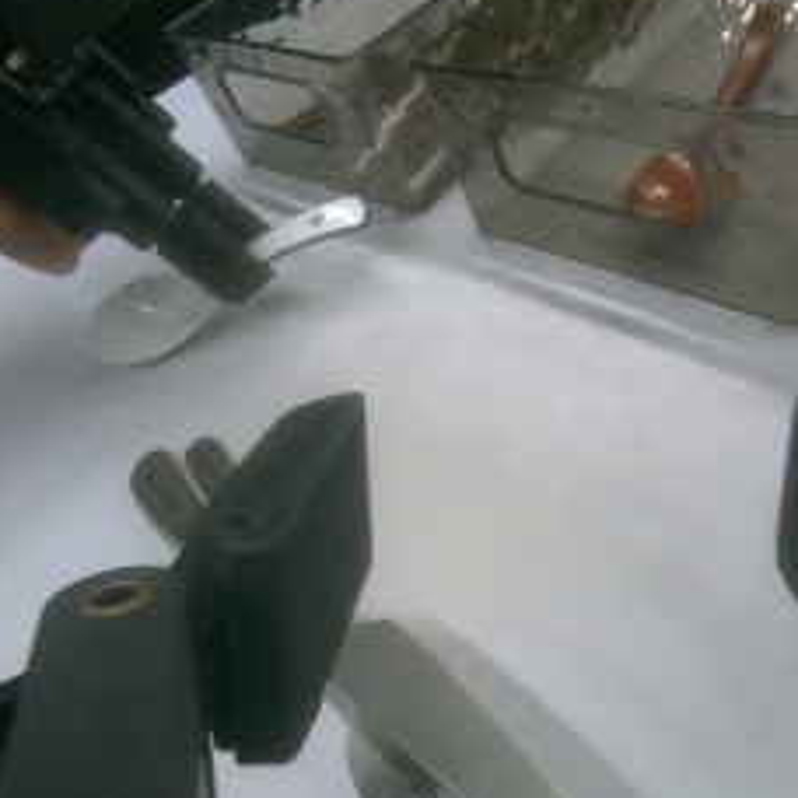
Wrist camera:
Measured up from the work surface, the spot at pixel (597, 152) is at 0.0 centimeters.
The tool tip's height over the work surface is 10.0 centimeters.
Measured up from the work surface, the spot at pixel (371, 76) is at 6.6 centimeters.
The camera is 18.8 centimeters above the work surface.
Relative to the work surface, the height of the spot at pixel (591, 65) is 2.0 centimeters.
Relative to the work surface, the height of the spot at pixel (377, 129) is 4.5 centimeters.
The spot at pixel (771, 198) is 5.2 centimeters above the work surface.
